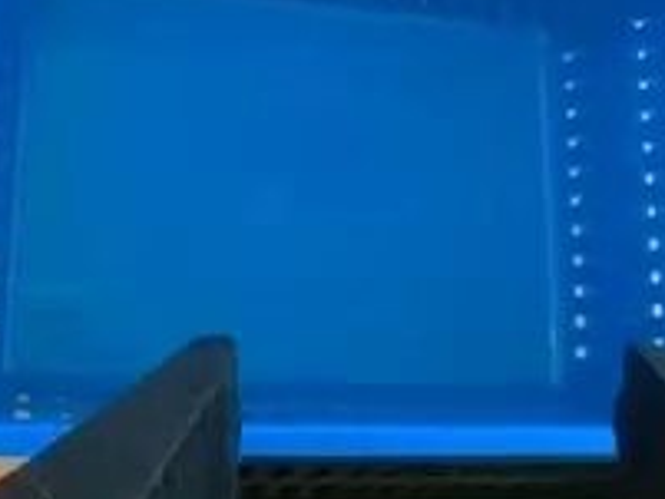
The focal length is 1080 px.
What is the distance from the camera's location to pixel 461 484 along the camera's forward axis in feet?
0.73

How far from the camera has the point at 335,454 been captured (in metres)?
0.19

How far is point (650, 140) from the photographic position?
24.9 cm

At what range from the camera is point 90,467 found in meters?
0.08

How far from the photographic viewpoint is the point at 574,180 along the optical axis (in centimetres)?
26.8

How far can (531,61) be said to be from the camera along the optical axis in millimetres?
276

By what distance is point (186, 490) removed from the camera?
82 millimetres

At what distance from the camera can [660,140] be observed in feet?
0.81
